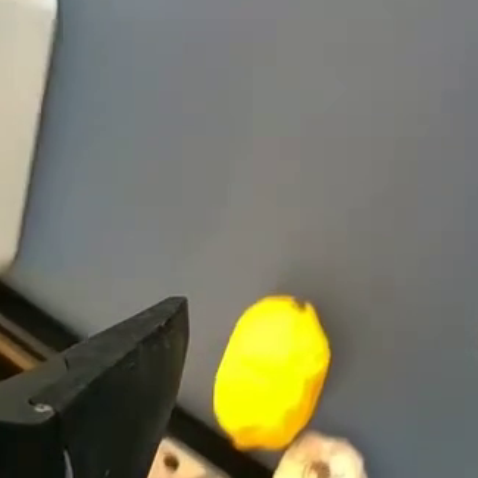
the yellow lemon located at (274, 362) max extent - 2.7in
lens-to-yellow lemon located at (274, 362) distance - 7.8in
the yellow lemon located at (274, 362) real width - 1.8in
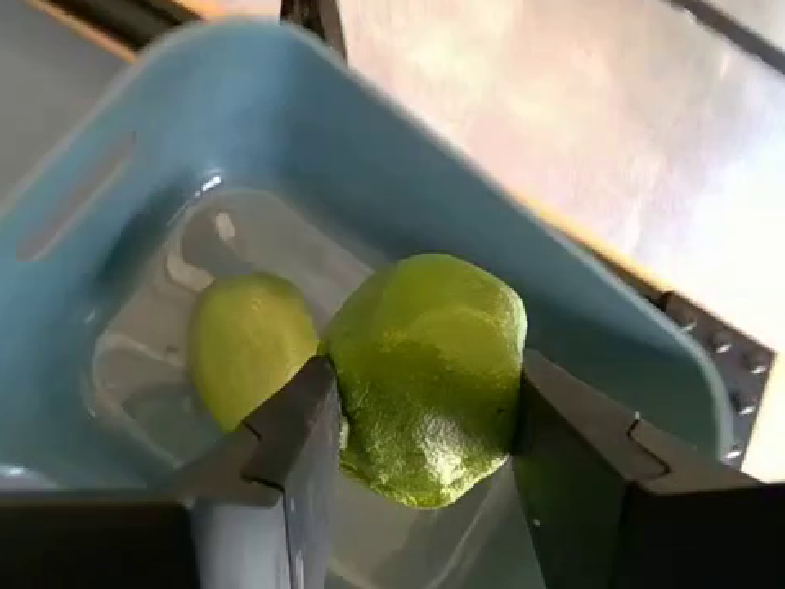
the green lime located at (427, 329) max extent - 1.9in
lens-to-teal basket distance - 8.1in
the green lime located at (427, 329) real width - 1.2in
